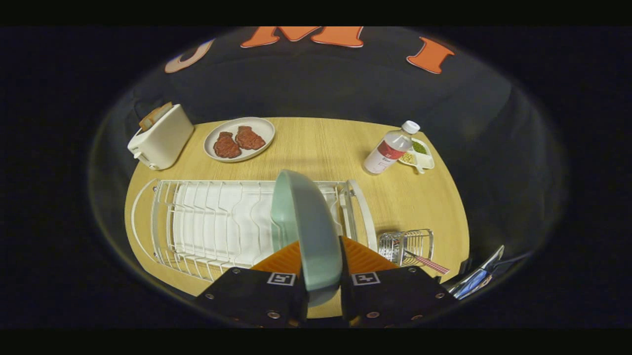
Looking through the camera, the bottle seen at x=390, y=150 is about 289 mm away.
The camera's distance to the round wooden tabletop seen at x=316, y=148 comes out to 406 mm.
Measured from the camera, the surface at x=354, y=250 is 109 mm away.
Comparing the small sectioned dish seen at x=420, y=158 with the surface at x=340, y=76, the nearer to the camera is the surface at x=340, y=76.
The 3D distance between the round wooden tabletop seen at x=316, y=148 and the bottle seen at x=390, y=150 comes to 190 mm.
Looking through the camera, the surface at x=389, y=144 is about 281 mm away.
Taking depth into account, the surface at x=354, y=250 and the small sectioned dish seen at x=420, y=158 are 458 mm apart.
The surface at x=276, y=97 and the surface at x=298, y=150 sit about 229 mm from each other.
